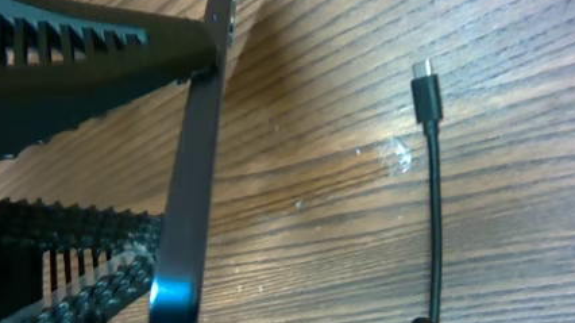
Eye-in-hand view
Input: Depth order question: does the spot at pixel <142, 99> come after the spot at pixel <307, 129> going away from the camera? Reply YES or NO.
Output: YES
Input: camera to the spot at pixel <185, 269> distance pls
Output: 69 mm
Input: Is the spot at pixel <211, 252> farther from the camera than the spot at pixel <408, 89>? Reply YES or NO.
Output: YES
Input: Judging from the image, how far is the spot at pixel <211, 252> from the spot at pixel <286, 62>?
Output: 113 mm
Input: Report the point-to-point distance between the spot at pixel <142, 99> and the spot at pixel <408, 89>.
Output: 153 mm
